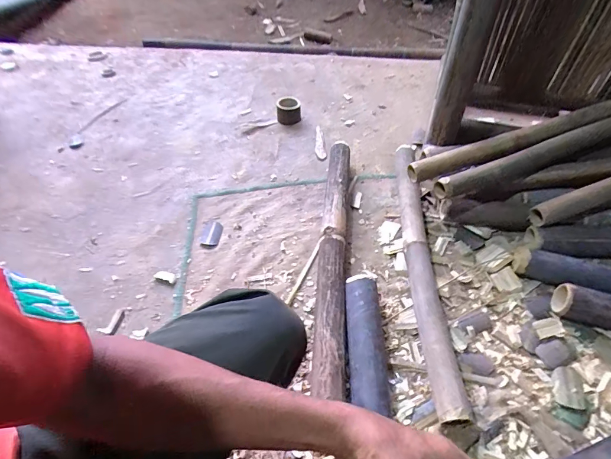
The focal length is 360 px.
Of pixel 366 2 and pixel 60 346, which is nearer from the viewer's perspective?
pixel 60 346

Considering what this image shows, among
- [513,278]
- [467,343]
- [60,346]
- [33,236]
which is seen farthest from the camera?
[33,236]

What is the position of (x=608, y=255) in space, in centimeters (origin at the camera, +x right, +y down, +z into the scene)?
(59.3, 5.0, 71.2)

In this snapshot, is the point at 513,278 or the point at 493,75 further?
the point at 493,75

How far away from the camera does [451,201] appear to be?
778 millimetres

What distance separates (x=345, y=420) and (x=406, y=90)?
3.668 feet

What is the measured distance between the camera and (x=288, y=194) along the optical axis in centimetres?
91.8

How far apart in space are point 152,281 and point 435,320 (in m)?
0.563

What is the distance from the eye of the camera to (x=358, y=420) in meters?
0.324

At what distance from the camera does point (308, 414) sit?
323mm

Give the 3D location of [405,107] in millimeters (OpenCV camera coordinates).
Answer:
(312, -378, 1132)

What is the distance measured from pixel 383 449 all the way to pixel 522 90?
1055mm

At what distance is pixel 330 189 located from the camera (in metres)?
0.852

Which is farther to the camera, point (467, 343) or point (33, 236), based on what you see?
point (33, 236)

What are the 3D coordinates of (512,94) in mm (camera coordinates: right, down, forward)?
(582, -379, 1023)

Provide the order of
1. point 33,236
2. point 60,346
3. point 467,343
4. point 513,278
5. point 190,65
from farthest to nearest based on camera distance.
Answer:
point 190,65 → point 33,236 → point 513,278 → point 467,343 → point 60,346

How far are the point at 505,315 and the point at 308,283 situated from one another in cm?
37.6

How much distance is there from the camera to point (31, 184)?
3.150 ft

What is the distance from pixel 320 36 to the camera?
5.897 feet

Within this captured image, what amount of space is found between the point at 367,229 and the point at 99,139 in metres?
0.826

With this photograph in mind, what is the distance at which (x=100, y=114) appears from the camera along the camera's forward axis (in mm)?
1146

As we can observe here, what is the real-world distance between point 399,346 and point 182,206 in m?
0.598

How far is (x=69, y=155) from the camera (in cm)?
102.2
